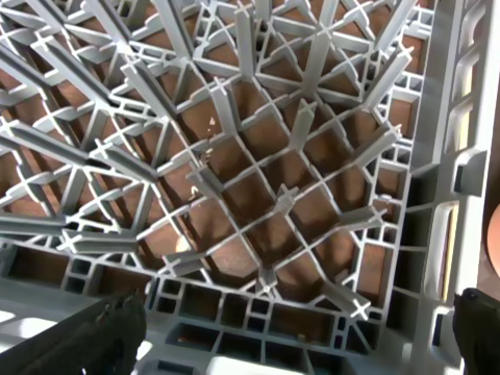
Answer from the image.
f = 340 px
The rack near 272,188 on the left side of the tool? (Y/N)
Y
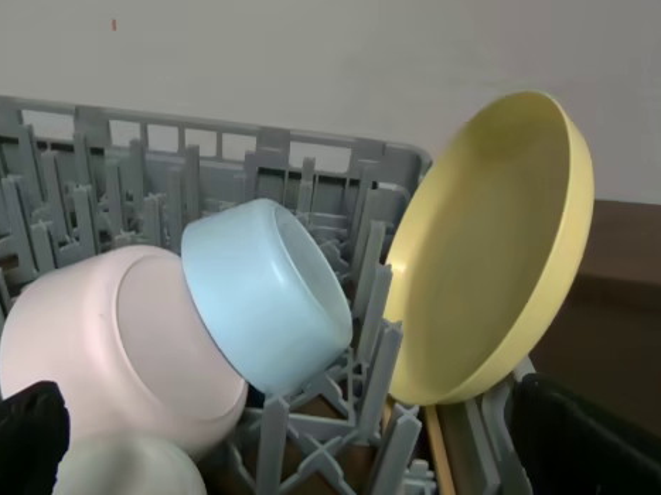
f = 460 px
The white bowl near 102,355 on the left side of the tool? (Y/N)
Y
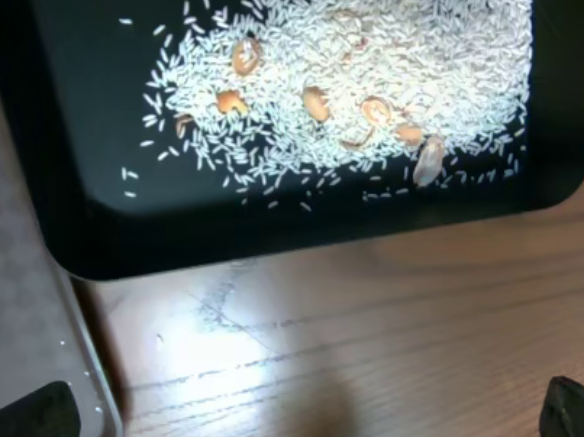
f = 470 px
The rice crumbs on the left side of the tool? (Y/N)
N
